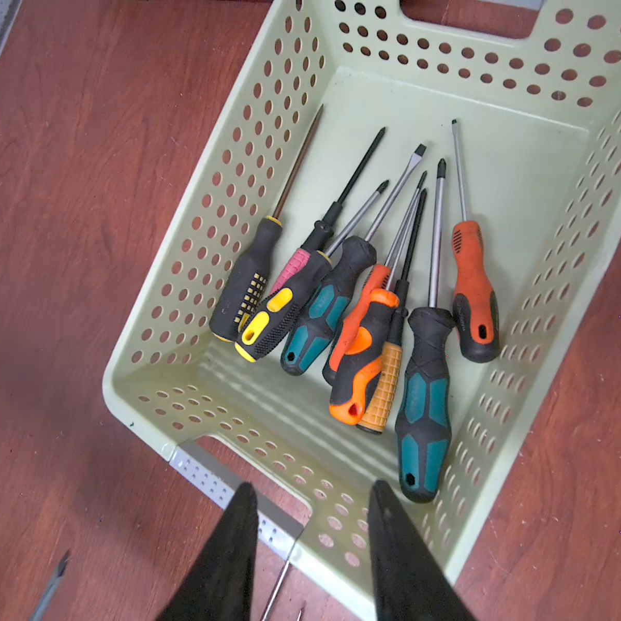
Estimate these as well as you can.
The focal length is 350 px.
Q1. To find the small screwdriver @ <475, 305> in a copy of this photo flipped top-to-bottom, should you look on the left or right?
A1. Right

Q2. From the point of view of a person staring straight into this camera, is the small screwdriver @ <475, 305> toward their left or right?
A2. Left

